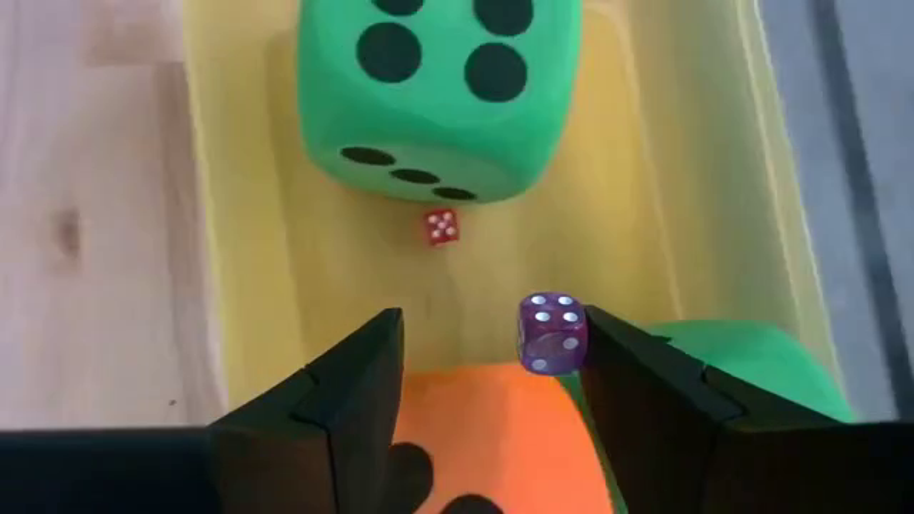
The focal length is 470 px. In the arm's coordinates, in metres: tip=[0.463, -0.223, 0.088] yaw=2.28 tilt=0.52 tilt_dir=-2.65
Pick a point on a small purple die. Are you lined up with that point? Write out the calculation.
Small purple die: pixel (550, 331)
Spot straight below the gripper: (501, 335)
Error right in the picture ≈ 0.006 m
Error up in the picture ≈ 0.001 m
Picture right, in the arm's axes = (cos(yaw), sin(yaw)) = (cos(2.28), sin(2.28)) = (-0.651, 0.759)
Picture up, in the arm's axes = (-sin(yaw), cos(yaw)) = (-0.759, -0.651)
Move = error right * picture right + error up * picture up = 0.006 * (-0.651, 0.759) + 0.001 * (-0.759, -0.651) = (-0.005, 0.004) m
Goal = tip + move = (0.463, -0.223) + (-0.005, 0.004) = (0.458, -0.219) m
Distance to move = sqrt((-0.005)^2 + 0.004^2) = 0.006 m
Lined up (within 0.02 m)? 0.006 < 0.02, so yes
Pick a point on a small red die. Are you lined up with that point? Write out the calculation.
Small red die: pixel (442, 226)
Spot straight below the gripper: (501, 335)
Error right in the picture ≈ -0.007 m
Error up in the picture ≈ 0.044 m
Picture right, in the arm's axes = (cos(yaw), sin(yaw)) = (cos(2.28), sin(2.28)) = (-0.651, 0.759)
Picture up, in the arm's axes = (-sin(yaw), cos(yaw)) = (-0.759, -0.651)
Move = error right * picture right + error up * picture up = -0.007 * (-0.651, 0.759) + 0.044 * (-0.759, -0.651) = (-0.029, -0.034) m
Goal = tip + move = (0.463, -0.223) + (-0.029, -0.034) = (0.434, -0.257) m
Distance to move = sqrt((-0.029)^2 + (-0.034)^2) = 0.045 m
Lined up (within 0.02 m)? 0.045 >= 0.02, so no
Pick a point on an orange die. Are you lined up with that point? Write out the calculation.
Orange die: pixel (491, 443)
Spot straight below the gripper: (501, 335)
Error right in the picture ≈ -0.002 m
Error up in the picture ≈ -0.026 m
Picture right, in the arm's axes = (cos(yaw), sin(yaw)) = (cos(2.28), sin(2.28)) = (-0.651, 0.759)
Picture up, in the arm's axes = (-sin(yaw), cos(yaw)) = (-0.759, -0.651)
Move = error right * picture right + error up * picture up = -0.002 * (-0.651, 0.759) + (-0.026) * (-0.759, -0.651) = (0.021, 0.015) m
Goal = tip + move = (0.463, -0.223) + (0.021, 0.015) = (0.484, -0.208) m
Distance to move = sqrt(0.021^2 + 0.015^2) = 0.026 m
Lined up (within 0.02 m)? 0.026 >= 0.02, so no
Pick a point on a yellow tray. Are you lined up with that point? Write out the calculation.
Yellow tray: pixel (214, 244)
Spot straight below the gripper: (501, 335)
Error right in the picture ≈ -0.099 m
Error up in the picture ≈ 0.035 m
Picture right, in the arm's axes = (cos(yaw), sin(yaw)) = (cos(2.28), sin(2.28)) = (-0.651, 0.759)
Picture up, in the arm's axes = (-sin(yaw), cos(yaw)) = (-0.759, -0.651)
Move = error right * picture right + error up * picture up = -0.099 * (-0.651, 0.759) + 0.035 * (-0.759, -0.651) = (0.038, -0.098) m
Goal = tip + move = (0.463, -0.223) + (0.038, -0.098) = (0.501, -0.321) m
Distance to move = sqrt(0.038^2 + (-0.098)^2) = 0.105 m
Lined up (within 0.02 m)? 0.105 >= 0.02, so no
